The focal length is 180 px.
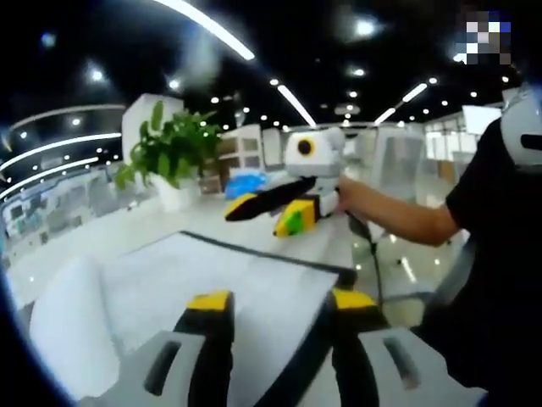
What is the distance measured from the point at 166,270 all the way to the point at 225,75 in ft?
12.531

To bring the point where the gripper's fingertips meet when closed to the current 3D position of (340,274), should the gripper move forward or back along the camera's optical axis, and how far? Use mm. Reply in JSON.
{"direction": "forward", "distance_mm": 29}

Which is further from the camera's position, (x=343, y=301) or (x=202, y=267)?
(x=202, y=267)

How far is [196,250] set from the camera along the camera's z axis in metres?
0.239

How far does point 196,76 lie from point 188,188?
3.479 m

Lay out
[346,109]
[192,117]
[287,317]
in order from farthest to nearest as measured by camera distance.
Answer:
[346,109]
[192,117]
[287,317]

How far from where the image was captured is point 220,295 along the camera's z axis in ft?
0.316

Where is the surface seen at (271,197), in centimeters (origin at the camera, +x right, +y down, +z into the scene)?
(-0.8, -1.4, 23.7)

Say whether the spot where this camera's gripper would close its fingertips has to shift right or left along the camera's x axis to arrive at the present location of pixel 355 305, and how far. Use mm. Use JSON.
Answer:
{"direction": "right", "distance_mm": 46}

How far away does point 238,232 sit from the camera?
0.949 feet

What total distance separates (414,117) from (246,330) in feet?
20.119

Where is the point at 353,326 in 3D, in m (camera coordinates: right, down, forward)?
(0.036, 0.056, 0.067)

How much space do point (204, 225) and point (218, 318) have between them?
0.291m

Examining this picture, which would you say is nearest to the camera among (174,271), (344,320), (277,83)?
(344,320)

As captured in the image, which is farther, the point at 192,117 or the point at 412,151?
the point at 412,151

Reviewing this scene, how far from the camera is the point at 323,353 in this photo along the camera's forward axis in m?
0.081

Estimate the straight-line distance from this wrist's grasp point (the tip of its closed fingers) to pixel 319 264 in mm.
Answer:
66

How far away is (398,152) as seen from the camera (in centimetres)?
66.1

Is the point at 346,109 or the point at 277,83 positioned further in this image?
the point at 346,109

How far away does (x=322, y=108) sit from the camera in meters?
4.498

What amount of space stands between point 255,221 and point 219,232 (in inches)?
2.75

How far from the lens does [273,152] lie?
5.083 m

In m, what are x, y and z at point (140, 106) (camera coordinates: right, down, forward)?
(-2.481, -1.836, 2.166)

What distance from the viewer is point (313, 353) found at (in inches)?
3.23

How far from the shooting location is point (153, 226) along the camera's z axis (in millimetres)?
373

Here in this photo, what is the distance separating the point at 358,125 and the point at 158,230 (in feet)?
18.664

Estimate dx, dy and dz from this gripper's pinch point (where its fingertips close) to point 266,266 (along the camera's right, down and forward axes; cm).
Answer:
(-1.0, 1.1, 6.2)
